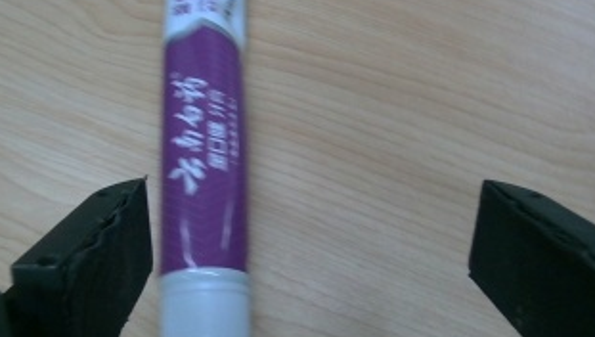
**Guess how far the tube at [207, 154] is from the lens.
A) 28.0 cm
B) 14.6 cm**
B) 14.6 cm

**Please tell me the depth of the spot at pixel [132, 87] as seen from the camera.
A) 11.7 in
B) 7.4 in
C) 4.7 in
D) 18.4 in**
B) 7.4 in

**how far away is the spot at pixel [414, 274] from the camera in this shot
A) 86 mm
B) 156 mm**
B) 156 mm

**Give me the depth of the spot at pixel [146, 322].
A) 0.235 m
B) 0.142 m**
B) 0.142 m

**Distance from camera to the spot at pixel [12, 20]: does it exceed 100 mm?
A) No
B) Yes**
B) Yes

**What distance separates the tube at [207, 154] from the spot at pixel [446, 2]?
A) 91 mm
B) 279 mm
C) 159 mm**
C) 159 mm

